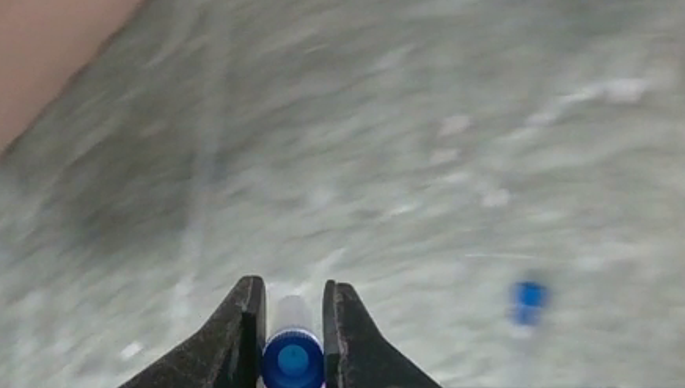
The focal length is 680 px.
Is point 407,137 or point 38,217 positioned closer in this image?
point 407,137

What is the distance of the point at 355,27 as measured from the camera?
13.46 inches

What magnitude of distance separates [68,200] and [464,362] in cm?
24.3

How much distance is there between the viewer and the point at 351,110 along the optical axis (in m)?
0.346

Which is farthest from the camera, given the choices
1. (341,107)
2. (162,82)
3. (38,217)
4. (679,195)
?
(38,217)

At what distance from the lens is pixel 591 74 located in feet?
1.030

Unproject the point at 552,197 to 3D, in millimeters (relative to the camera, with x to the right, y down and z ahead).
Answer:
(99, 2, 323)

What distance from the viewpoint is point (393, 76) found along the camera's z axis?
0.339 meters

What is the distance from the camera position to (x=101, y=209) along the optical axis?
39.2cm

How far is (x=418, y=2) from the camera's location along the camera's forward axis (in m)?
0.332

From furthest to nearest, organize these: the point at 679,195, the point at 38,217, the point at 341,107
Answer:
the point at 38,217 > the point at 341,107 > the point at 679,195

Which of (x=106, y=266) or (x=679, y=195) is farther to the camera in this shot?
(x=106, y=266)

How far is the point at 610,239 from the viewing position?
31.8 cm

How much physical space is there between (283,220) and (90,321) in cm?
14.0

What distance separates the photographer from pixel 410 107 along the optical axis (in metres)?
0.338

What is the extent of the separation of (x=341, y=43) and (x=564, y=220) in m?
0.139

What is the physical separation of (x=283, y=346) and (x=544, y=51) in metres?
0.234

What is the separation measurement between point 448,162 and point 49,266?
0.808 ft

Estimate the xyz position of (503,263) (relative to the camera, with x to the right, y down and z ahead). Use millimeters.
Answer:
(78, 34, 332)

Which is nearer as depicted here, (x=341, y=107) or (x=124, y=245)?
(x=341, y=107)

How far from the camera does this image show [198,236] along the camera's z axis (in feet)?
1.234

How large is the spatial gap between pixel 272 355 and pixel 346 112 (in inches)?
9.03

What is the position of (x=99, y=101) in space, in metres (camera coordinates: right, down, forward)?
(-0.138, -0.053, 0.386)
